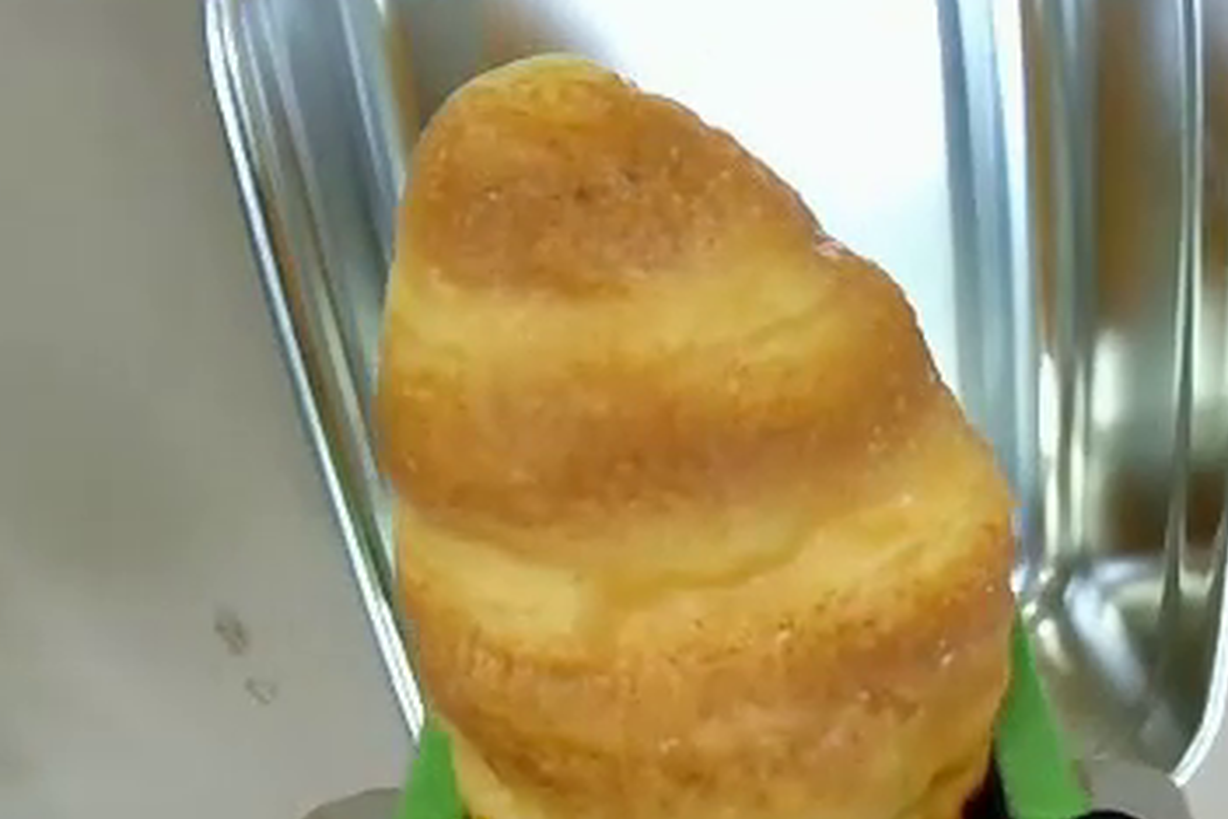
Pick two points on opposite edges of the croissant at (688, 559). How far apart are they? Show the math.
Actual size ≈ 5.3 cm
Endpoints: (397, 578), (1012, 539)
Size in the image = √((1012 - 397)² + (578 - 539)²) = 616 px
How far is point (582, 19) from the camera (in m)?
0.185
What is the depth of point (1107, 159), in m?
0.192
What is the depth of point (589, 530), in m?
0.097
